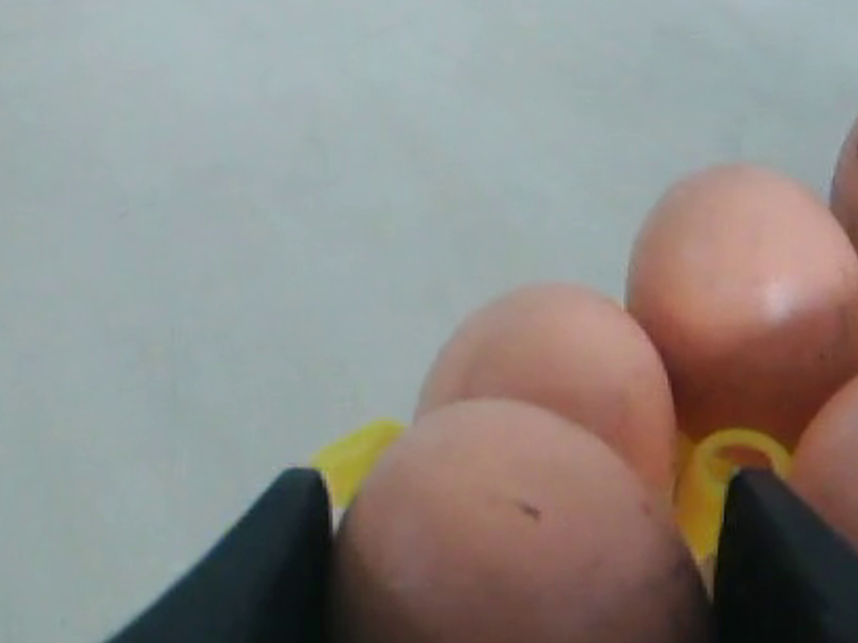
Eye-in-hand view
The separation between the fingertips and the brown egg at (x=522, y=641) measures 0.028 metres.
